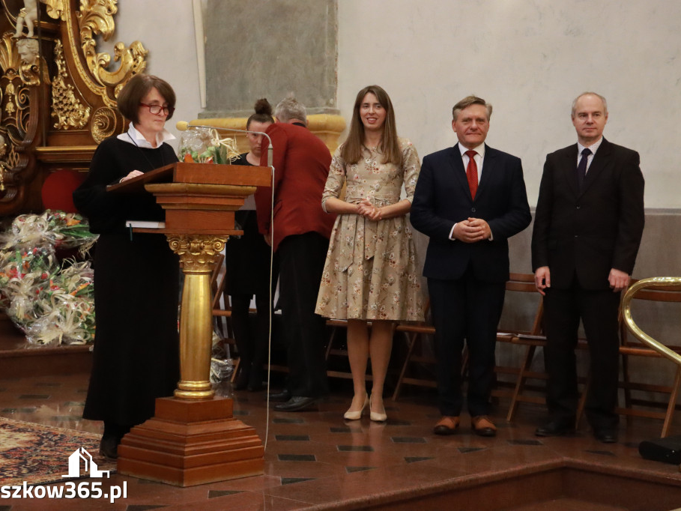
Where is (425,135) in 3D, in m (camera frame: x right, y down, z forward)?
(0.59, -0.84, 7.00)

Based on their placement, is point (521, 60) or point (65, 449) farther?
point (521, 60)

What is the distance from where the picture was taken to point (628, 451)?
4836 mm

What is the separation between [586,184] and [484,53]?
184 cm

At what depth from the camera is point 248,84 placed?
7.92 m

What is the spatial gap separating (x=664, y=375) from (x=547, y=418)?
0.74 metres

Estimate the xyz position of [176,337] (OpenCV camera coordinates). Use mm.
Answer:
(-726, 363, 4430)

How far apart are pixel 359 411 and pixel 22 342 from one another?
3.12 m

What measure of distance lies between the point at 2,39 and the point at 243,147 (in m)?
2.99

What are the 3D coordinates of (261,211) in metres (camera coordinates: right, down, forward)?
(-0.46, -0.26, 5.85)

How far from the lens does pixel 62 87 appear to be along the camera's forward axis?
9.19 meters

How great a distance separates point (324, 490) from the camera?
3911mm

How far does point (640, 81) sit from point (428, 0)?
1.70m

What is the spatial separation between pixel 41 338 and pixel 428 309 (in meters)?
2.89

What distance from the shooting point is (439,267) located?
17.2ft

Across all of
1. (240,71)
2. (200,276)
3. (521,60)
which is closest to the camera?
(200,276)

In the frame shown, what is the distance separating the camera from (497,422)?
5550 mm

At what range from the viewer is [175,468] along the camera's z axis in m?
3.94

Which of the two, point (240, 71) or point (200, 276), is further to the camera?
point (240, 71)

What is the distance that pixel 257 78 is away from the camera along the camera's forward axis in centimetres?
787

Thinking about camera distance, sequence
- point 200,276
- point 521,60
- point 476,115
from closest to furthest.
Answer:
point 200,276 → point 476,115 → point 521,60

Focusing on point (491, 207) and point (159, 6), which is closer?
point (491, 207)

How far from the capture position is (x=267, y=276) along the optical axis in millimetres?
6315
